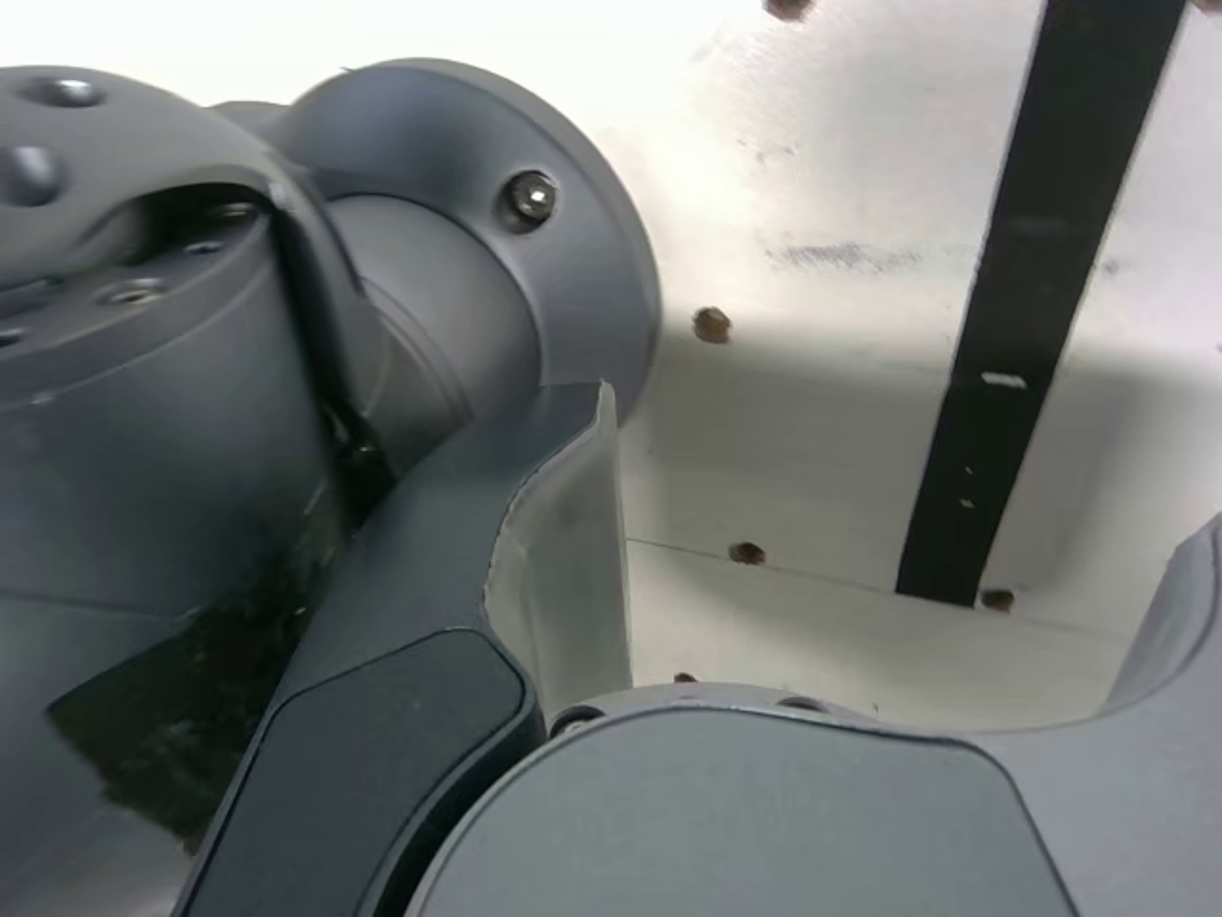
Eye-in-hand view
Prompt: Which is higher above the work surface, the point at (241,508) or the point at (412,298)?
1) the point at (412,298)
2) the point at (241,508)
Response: 2

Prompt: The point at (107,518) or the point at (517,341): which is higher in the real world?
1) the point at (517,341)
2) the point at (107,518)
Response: 2

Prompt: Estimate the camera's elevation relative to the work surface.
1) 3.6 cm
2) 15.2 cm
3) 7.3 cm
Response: 2

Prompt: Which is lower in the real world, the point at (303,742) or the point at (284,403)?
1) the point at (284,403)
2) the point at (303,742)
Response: 1

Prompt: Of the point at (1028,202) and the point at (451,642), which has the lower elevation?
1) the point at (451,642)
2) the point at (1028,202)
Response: 2

